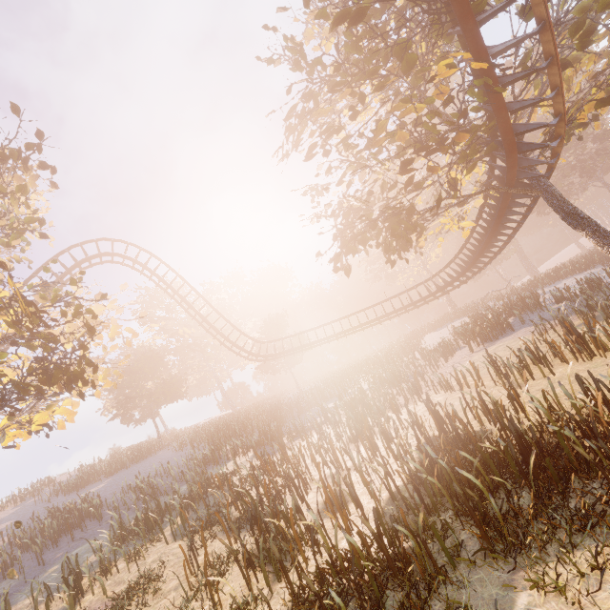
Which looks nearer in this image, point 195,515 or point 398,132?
point 398,132

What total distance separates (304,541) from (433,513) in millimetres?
2976

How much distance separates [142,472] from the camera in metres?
25.0

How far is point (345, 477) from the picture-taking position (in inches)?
291

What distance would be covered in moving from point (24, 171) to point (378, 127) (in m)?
12.5

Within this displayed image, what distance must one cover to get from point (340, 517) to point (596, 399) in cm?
629

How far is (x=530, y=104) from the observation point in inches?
352

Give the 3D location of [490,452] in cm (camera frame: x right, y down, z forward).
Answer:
(399, 317, 656)

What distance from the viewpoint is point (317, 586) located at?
505 cm

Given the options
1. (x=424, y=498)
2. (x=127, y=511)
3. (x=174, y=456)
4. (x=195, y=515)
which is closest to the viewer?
(x=424, y=498)

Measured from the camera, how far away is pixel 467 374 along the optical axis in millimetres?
14047

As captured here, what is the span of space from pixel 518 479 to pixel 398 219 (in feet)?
31.5

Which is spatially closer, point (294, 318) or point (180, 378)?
point (180, 378)

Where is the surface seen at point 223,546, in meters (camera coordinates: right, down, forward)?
(-2.35, 6.96, 8.78)

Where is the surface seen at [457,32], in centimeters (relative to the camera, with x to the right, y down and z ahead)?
(426, -762, 854)

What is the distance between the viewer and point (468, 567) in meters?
4.49

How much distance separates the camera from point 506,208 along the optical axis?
14.3 meters

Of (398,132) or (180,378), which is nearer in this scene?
(398,132)

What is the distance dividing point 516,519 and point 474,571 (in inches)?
43.2

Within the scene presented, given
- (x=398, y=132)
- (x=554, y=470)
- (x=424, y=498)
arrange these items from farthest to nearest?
(x=398, y=132) > (x=424, y=498) > (x=554, y=470)

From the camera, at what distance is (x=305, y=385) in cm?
5475

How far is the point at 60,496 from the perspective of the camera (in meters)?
29.0

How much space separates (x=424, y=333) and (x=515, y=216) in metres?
47.8
